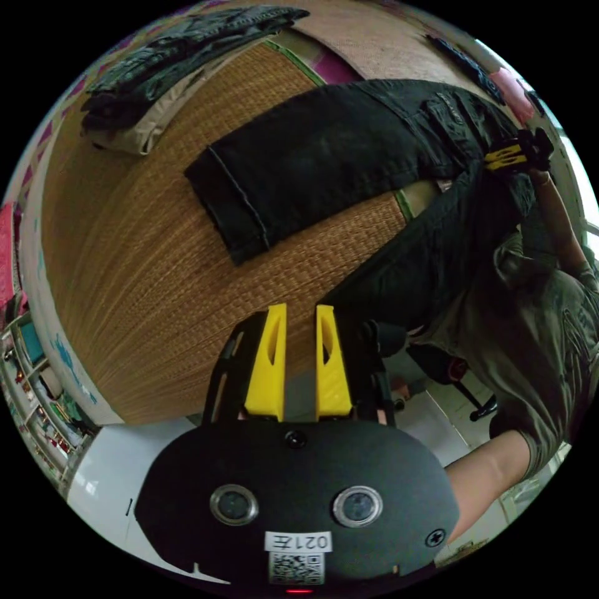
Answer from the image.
**How much greater is the camera distance to the surface at (x=186, y=334) than to the surface at (x=256, y=253)?
(1) 42 millimetres
(2) 67 millimetres**
(1)

**How far into the scene is the surface at (x=238, y=156), counting from the camera?
(1) 71 millimetres
(2) 153 millimetres**
(2)

**How far does the surface at (x=256, y=253) sit from the surface at (x=238, y=156)?
(1) 36 millimetres
(2) 219 millimetres
(3) 66 millimetres
(4) 121 millimetres**
(4)

**What's the camera's distance to the surface at (x=405, y=201)?
(1) 312 millimetres
(2) 521 millimetres
(3) 187 millimetres**
(3)

**Compute the depth of the surface at (x=354, y=263) in camera coordinates.
(1) 118 millimetres
(2) 373 millimetres
(3) 210 millimetres
(4) 664 millimetres**
(3)

